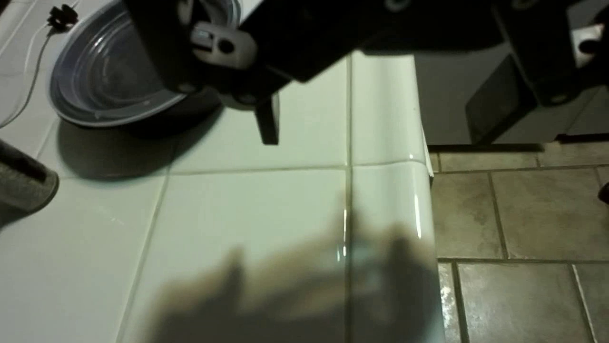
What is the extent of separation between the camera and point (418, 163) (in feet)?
0.958

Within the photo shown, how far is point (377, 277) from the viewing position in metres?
0.252

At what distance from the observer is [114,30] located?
15.13 inches

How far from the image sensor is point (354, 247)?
0.872 feet

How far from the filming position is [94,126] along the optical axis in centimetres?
29.8

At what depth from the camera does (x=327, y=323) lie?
24.3 cm

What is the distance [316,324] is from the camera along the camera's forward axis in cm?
24.4
